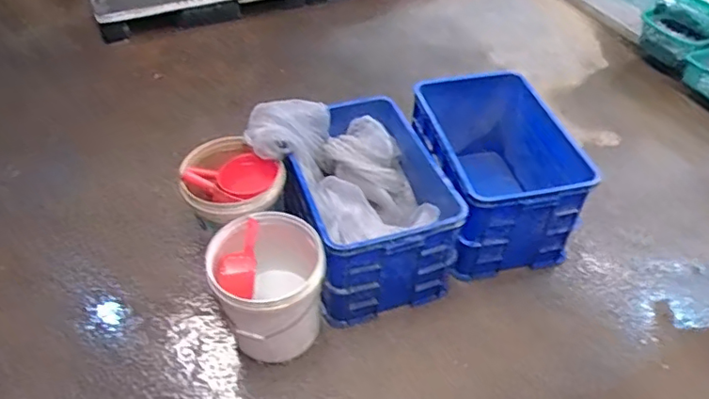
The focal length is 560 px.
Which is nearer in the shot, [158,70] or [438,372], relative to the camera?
[438,372]

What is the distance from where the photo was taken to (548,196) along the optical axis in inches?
66.99

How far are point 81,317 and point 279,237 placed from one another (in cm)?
74.6

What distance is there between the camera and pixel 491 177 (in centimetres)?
226.5

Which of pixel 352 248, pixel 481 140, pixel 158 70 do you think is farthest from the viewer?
pixel 158 70

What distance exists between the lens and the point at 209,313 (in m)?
1.794

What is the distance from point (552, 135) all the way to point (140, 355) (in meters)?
1.592

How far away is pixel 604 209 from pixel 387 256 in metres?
1.106

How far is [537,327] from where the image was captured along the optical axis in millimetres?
1812

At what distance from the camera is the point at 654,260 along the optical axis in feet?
6.669

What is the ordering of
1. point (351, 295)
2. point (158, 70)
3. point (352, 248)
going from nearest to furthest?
point (352, 248), point (351, 295), point (158, 70)

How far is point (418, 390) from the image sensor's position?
1.638m

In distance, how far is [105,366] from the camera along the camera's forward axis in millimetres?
1685

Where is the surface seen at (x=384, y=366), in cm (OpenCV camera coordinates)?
(8.8, 49.9, 168.1)

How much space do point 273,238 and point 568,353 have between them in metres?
0.984

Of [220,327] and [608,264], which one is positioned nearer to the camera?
[220,327]

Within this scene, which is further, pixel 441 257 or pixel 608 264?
pixel 608 264

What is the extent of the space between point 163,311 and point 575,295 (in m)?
1.375

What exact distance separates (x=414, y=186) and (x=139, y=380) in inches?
40.64

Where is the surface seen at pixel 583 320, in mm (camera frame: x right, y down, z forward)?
(754, 398, 1854)

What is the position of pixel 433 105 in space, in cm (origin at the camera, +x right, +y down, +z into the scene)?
(31.7, -37.7, 226.8)

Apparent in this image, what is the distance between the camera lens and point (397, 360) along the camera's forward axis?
1.697 meters

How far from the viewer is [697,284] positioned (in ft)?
6.410
